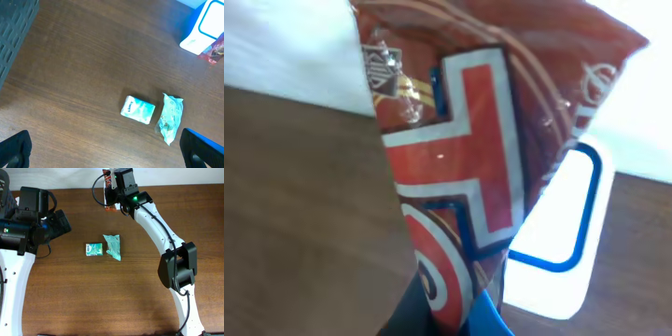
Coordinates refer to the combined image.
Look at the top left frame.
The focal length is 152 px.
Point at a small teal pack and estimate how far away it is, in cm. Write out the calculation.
Location: (138, 109)
Endpoints: (123, 104), (152, 115)
Apparent span = sqrt((152 - 123)^2 + (115 - 104)^2) = 31 px
Actual span ≈ 7.7 cm
Depth = focal length * actual span / apparent span = 152 * 7.7 / 31 = 37.8 cm
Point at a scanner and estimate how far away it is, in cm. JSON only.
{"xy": [204, 28], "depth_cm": 39.3}
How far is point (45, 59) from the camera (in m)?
0.394
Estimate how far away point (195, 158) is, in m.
0.080
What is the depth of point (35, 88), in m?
0.382
